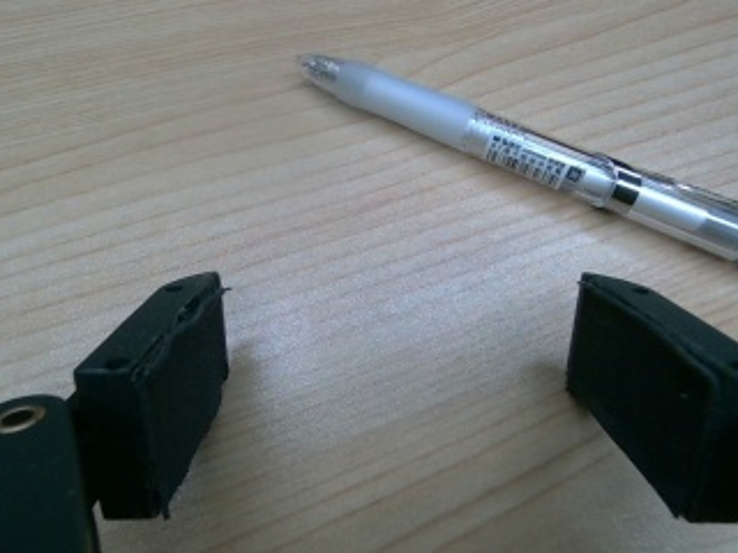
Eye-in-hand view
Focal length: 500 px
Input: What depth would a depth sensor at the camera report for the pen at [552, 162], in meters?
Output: 0.124 m
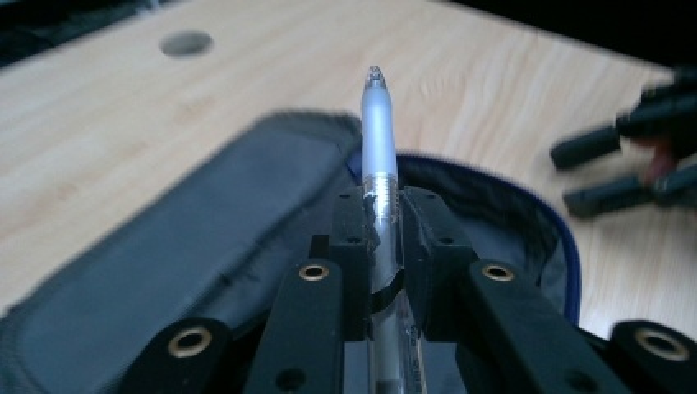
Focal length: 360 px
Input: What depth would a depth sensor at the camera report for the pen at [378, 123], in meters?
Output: 0.132 m
